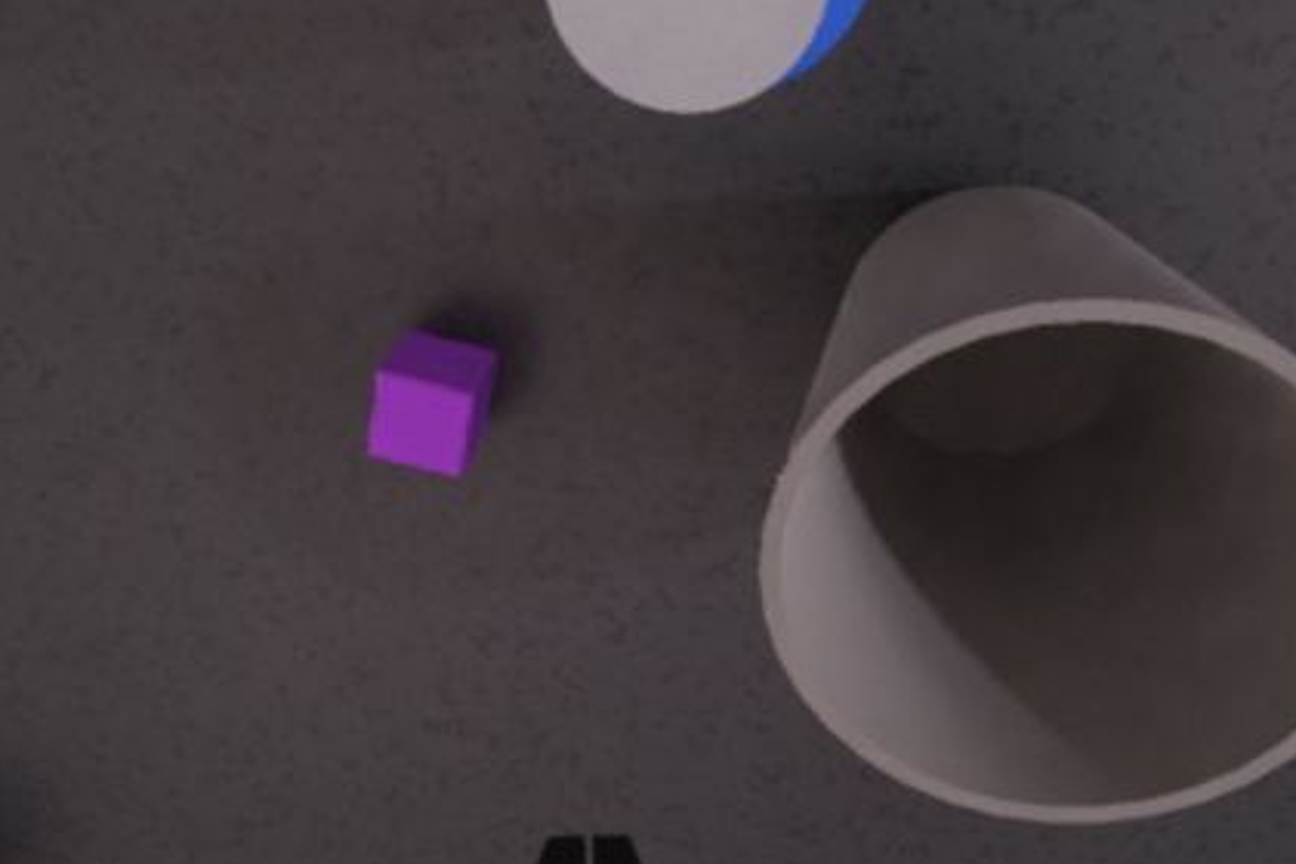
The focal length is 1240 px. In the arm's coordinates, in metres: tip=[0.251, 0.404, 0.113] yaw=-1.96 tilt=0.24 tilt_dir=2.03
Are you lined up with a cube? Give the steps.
Cube: at (430, 402)
Where the gripper would land: (681, 412)
Gap right in the picture ≈ -0.049 m
Gap up in the picture ≈ 0.010 m
Picture right, in the arm's axes = (cos(yaw), sin(yaw)) = (cos(-1.96), sin(-1.96)) = (-0.379, -0.925)
Picture up, in the arm's axes = (-sin(yaw), cos(yaw)) = (0.925, -0.379)
Move = gap right * picture right + gap up * picture up = -0.049 * (-0.379, -0.925) + 0.010 * (0.925, -0.379) = (0.028, 0.042) m
Target = tip + move = (0.251, 0.404) + (0.028, 0.042) = (0.279, 0.446) m
Length of the move = sqrt(0.028^2 + 0.042^2) = 0.050 m
Lined up (within 0.02 m)? 0.050 >= 0.02, so no
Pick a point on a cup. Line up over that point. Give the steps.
Cup: at (1072, 523)
Where the gripper would land: (681, 412)
Gap right in the picture ≈ 0.077 m
Gap up in the picture ≈ -0.002 m
Picture right, in the arm's axes = (cos(yaw), sin(yaw)) = (cos(-1.96), sin(-1.96)) = (-0.379, -0.925)
Picture up, in the arm's axes = (-sin(yaw), cos(yaw)) = (0.925, -0.379)
Move = gap right * picture right + gap up * picture up = 0.077 * (-0.379, -0.925) + (-0.002) * (0.925, -0.379) = (-0.031, -0.070) m
Target = tip + move = (0.251, 0.404) + (-0.031, -0.070) = (0.220, 0.334) m
Length of the move = sqrt((-0.031)^2 + (-0.070)^2) = 0.077 m
Lined up before the move (within 0.02 m)? 0.077 >= 0.02, so no
